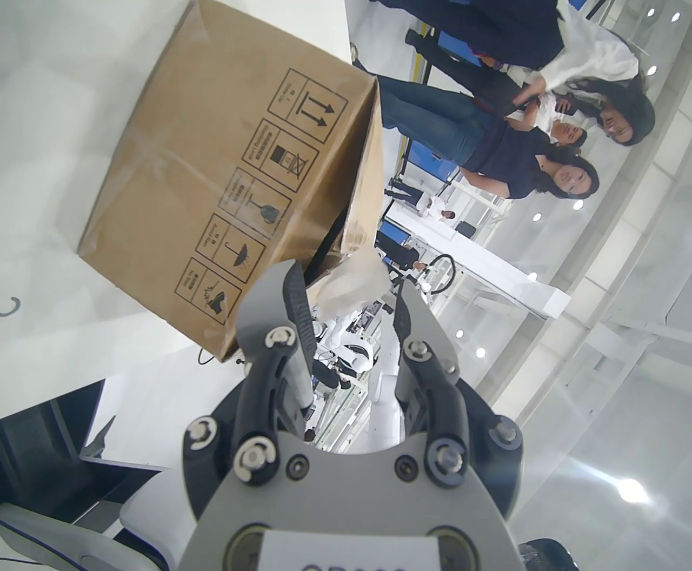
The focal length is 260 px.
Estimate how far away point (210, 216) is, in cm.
19.0
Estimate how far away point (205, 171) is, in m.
0.187
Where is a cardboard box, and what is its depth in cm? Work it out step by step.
Location: (226, 178)
Edge pixels: (179, 331), (317, 48)
Apparent size = √((317 - 179)² + (331 - 48)²) = 315 px
Actual size ≈ 23.3 cm
Depth = focal length · actual size / apparent size = 260 · 23.3 / 315 = 19.2 cm
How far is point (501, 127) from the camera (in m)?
1.341
